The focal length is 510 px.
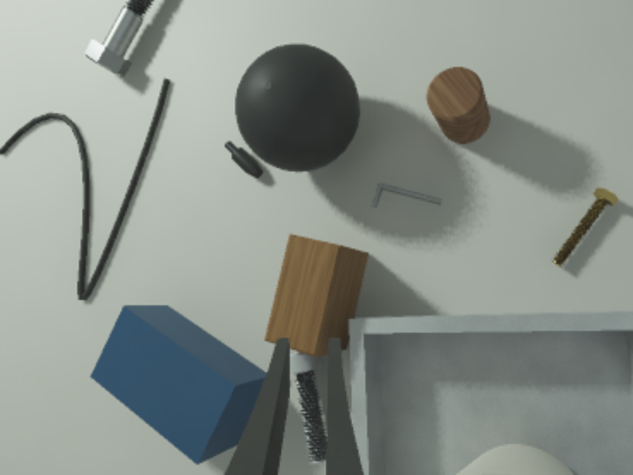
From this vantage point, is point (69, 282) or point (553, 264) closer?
point (553, 264)

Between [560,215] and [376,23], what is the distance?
15.2 centimetres

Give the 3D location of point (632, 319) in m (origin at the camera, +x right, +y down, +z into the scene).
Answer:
(0.129, 0.034, 0.205)

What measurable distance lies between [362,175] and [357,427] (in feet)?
0.441

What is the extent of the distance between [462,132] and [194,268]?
0.184m

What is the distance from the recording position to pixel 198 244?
0.332 meters

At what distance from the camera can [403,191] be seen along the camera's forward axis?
0.278m

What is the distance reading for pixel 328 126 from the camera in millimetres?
250

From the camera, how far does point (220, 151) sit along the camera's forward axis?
0.333 meters

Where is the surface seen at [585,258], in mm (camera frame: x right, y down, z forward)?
(130, 10, 241)

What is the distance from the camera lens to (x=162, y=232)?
0.344 meters

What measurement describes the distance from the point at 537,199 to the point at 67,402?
327mm

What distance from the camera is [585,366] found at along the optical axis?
23.4cm

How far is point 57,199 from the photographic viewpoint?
38.5cm

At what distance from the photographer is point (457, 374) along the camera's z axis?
0.842 feet
